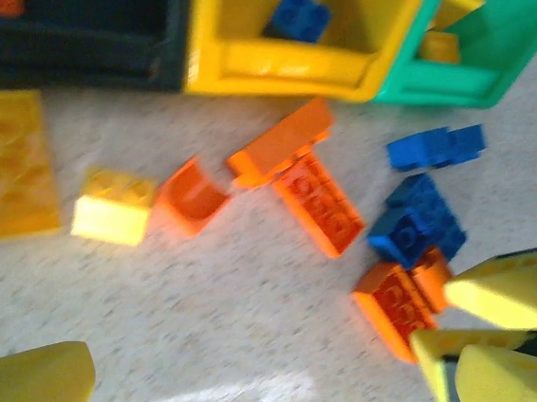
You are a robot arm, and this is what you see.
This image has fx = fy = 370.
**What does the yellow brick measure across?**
roughly 3.2 centimeters

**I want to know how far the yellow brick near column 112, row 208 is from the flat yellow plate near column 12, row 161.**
Just about 4.6 centimeters.

